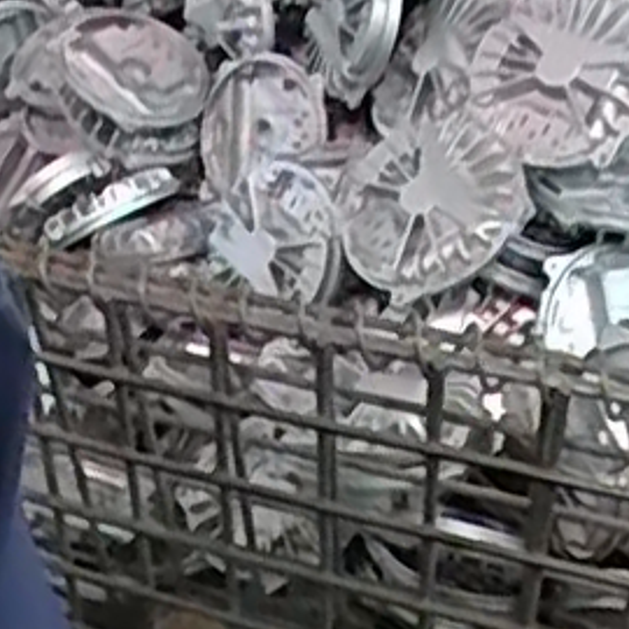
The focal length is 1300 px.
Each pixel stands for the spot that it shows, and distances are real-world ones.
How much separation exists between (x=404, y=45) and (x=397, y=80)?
0.091ft

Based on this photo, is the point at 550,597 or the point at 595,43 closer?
the point at 550,597

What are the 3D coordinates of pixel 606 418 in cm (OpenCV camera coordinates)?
(14.4, 5.1, 63.9)

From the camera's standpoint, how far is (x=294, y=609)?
29.54 inches

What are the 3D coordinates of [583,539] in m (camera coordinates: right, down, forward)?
(0.134, 0.112, 0.643)

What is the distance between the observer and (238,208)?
2.789ft

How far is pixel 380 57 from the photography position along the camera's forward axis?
896 mm

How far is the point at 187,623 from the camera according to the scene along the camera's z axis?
0.692 meters

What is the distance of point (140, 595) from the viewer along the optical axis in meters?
0.697

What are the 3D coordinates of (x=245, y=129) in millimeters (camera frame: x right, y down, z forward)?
(-51, -137, 965)

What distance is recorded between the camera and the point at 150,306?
581mm

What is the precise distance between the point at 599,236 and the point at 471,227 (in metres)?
0.070

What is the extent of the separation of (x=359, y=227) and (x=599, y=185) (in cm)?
14.3

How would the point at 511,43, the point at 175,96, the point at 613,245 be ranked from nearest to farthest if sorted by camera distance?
the point at 613,245 → the point at 511,43 → the point at 175,96

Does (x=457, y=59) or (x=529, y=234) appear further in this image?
(x=457, y=59)

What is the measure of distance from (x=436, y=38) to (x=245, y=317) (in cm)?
37.9

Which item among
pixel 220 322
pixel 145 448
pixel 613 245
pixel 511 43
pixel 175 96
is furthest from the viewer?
pixel 175 96

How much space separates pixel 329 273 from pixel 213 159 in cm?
23.1

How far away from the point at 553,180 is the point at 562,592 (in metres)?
0.238

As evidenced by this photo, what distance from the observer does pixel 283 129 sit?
94.0cm

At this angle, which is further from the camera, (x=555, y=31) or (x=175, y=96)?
(x=175, y=96)

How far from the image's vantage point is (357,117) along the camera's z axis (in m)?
0.913

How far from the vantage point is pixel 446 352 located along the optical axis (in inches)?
20.89
